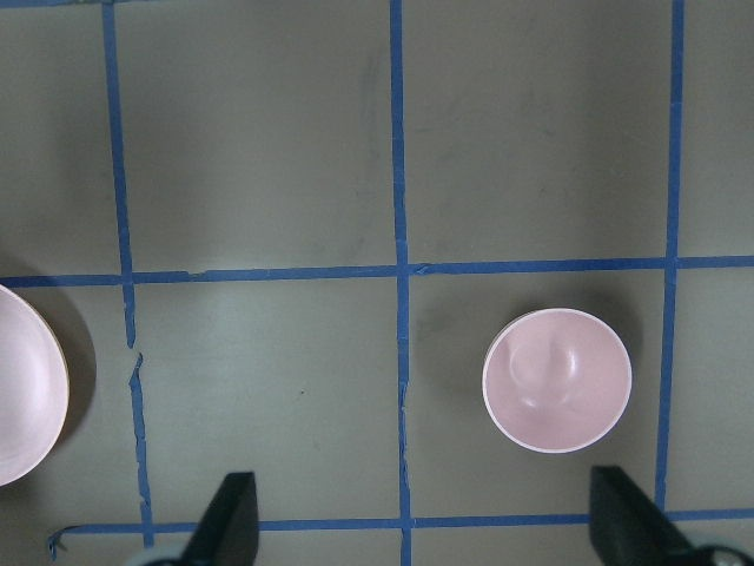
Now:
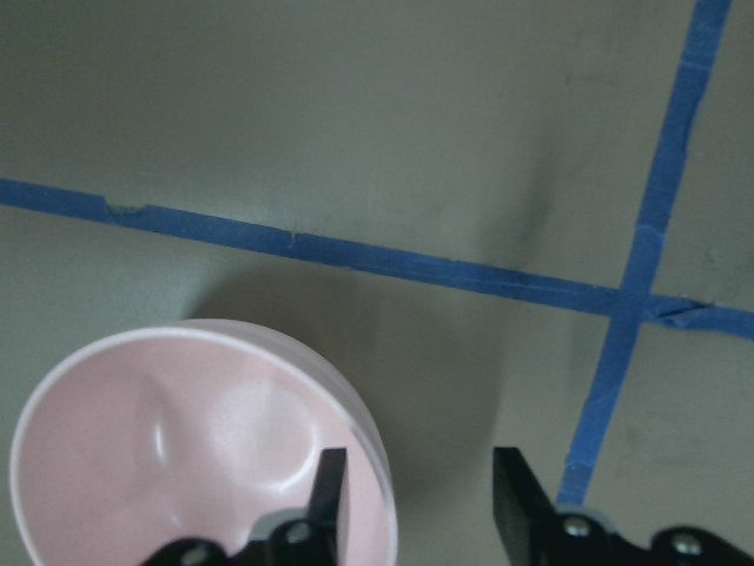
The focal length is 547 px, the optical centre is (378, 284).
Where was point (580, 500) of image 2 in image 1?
[406, 355]
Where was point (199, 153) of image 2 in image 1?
[225, 246]
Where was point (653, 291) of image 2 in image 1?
[409, 263]
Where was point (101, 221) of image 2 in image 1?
[187, 281]
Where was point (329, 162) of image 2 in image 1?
[277, 239]
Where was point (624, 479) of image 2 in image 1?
[421, 341]
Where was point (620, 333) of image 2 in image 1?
[401, 281]
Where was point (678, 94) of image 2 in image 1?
[395, 192]
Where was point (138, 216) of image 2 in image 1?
[203, 276]
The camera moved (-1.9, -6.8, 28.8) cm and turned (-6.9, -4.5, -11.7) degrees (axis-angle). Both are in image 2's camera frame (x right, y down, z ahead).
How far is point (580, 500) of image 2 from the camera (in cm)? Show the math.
In image 1: (406, 355)
Lens distortion: small
With the camera's turn undone = (406, 355) rotated by (6.9, 4.5, 11.7) degrees = (440, 298)
Disparity in y = 298 - 500 = -202 px
Pixels from centre = 298 - 284 = 14 px
Depth = (focal length × move down - pixels from centre × move ahead) / disparity = (547 × (-6.8) - 14 × 28.8) / (-202) = (-3719.6 - 403.2) / (-202) = -4122.8 / (-202) = 20.4 cm
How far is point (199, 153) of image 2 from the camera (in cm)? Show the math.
In image 1: (225, 246)
Lens distortion: small
With the camera's turn undone = (225, 246) rotated by (6.9, 4.5, 11.7) degrees = (285, 154)
Disparity in x = 285 - 199 = 86 px
Pixels from centre = 285 - 378 = -93 px
Depth = (focal length × move right - pixels from centre × move ahead) / disparity = (547 × (-1.9) - (-93) × 28.8) / 86 = (-1039.3 - (-2678.4)) / 86 = 1639.1 / 86 = 19.1 cm
